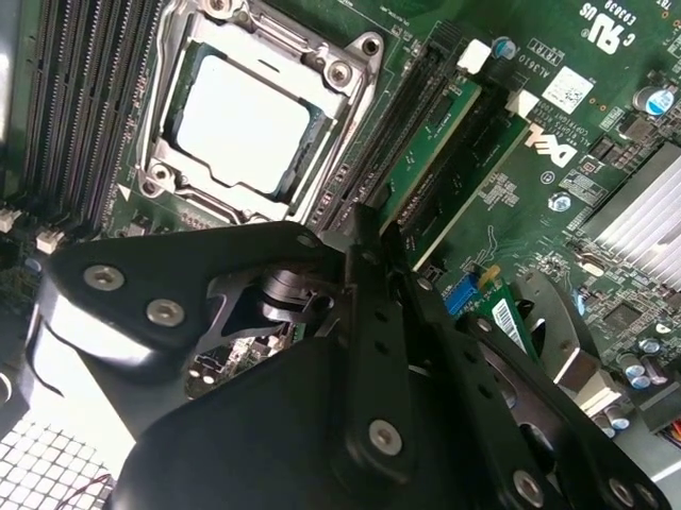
How much deeper does pixel (264, 186) sit in the image than pixel (126, 415)?
(a) 30.9 centimetres (b) 21.4 centimetres (c) 10.3 centimetres (d) 14.9 centimetres
c
How much deeper does pixel (479, 283) sit in the image than pixel (106, 304)?
(a) 11.1 centimetres (b) 19.1 centimetres (c) 32.8 centimetres (d) 56.3 centimetres
a
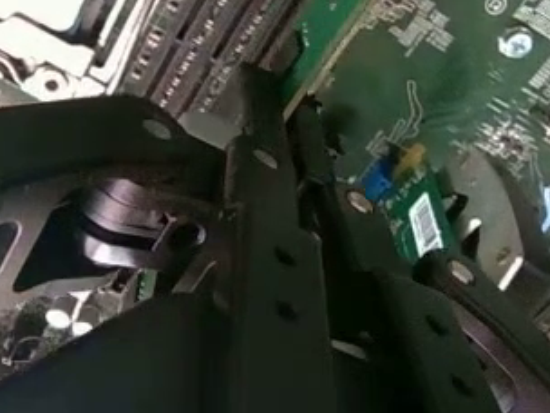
How much deeper does pixel (335, 44) sit in the image than pixel (292, 243)?
(a) 9.9 centimetres (b) 5.2 centimetres (c) 2.7 centimetres
b
How much deeper does pixel (507, 98) sit in the image than pixel (456, 334)?
(a) 19.3 centimetres (b) 4.6 centimetres (c) 9.4 centimetres
c
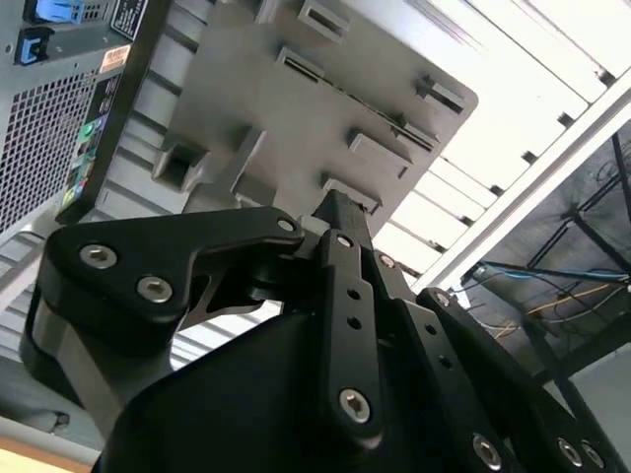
How much deeper does pixel (219, 187) sit in the image than pixel (305, 355)?
(a) 15.3 centimetres (b) 30.3 centimetres
a
